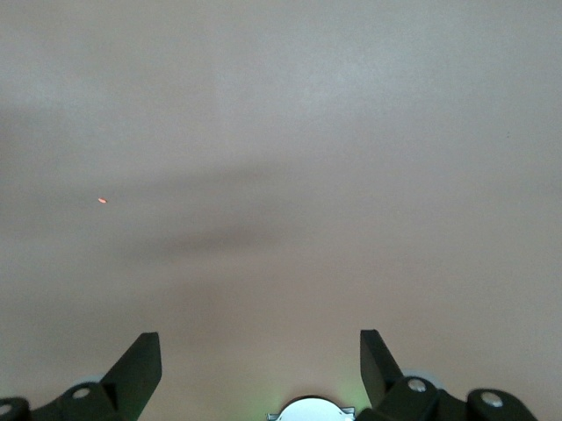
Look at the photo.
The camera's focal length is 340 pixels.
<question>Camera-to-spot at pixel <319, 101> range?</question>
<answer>about 21.3 inches</answer>
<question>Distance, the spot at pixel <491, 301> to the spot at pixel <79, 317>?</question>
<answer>about 31.4 inches</answer>
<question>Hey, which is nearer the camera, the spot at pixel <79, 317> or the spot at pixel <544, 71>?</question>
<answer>the spot at pixel <544, 71></answer>
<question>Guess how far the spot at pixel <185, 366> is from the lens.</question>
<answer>about 27.2 inches</answer>
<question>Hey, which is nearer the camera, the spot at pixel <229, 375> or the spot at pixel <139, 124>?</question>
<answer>the spot at pixel <139, 124></answer>
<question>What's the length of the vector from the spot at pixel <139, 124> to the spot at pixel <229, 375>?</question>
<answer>about 20.4 inches</answer>
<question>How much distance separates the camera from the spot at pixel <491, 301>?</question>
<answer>about 25.1 inches</answer>
